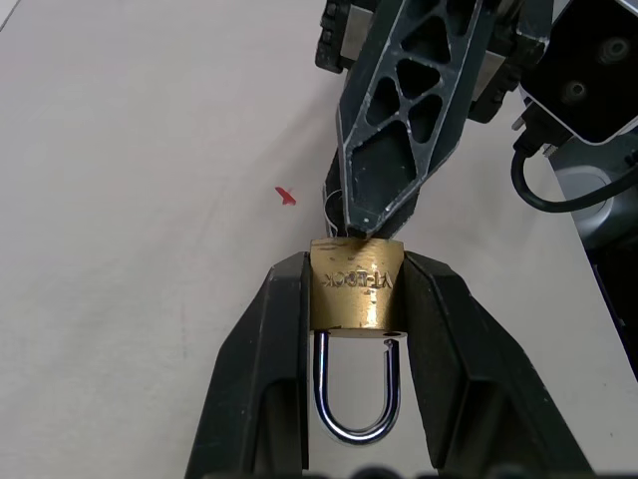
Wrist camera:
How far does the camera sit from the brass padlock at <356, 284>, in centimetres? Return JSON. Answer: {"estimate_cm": 8.8}
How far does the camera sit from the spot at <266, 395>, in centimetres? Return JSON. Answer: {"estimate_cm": 5.8}
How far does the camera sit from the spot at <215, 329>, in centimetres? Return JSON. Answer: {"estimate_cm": 18.0}
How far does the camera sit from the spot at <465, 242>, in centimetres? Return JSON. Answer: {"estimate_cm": 22.6}
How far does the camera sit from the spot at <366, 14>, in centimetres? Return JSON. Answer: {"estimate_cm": 10.7}
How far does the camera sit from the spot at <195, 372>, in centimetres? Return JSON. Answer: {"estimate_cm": 16.9}
